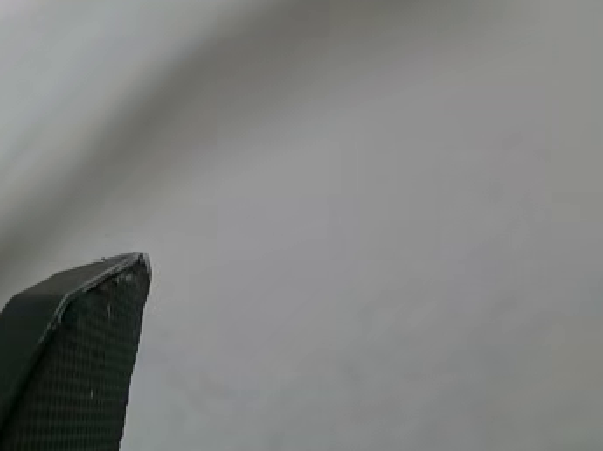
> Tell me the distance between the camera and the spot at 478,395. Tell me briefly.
The camera is 6.7 inches from the spot at 478,395.
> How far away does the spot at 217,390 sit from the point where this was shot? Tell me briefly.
Roughly 8.4 inches.
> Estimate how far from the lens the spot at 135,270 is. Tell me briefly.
About 4.0 inches.
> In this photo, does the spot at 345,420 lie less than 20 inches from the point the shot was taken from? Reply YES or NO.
YES
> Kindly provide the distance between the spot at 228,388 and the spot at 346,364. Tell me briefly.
It's about 1.6 inches.
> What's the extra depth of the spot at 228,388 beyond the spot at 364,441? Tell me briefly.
That's about 1.4 inches.
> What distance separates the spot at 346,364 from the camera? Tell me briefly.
7.8 inches from the camera.
